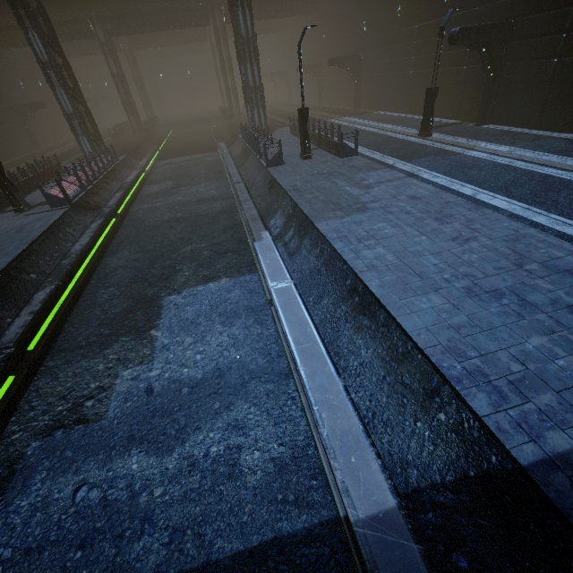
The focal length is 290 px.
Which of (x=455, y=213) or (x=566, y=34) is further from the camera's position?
(x=566, y=34)

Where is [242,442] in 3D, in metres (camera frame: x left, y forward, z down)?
(0.77, 4.97, 2.71)

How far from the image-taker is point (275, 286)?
732 centimetres

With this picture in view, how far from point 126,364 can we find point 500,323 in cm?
779

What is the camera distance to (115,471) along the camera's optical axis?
15.8 ft

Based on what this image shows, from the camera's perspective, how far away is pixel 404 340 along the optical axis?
17.1 ft

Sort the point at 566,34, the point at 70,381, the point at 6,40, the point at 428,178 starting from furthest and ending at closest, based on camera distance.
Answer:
the point at 6,40 → the point at 566,34 → the point at 428,178 → the point at 70,381

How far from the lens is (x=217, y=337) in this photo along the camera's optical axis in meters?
7.11

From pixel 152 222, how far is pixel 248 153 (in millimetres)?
10406

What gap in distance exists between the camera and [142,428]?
5398mm

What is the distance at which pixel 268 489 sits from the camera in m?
4.36

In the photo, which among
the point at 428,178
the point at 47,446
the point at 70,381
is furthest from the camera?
the point at 428,178

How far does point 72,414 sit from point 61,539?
225 cm

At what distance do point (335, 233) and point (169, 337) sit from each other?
5444 mm

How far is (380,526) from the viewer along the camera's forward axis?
3291 millimetres

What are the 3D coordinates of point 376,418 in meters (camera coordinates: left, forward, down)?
(-1.54, 4.90, 2.26)

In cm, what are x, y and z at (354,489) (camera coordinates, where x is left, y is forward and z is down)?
(-85, 362, 256)

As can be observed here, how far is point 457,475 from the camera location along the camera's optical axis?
386 cm

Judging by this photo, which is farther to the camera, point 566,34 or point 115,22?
point 115,22

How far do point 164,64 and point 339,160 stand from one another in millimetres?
72150

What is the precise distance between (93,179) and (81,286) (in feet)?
38.0

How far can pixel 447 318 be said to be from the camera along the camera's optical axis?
5281 millimetres

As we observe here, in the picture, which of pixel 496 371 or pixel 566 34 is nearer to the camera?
pixel 496 371
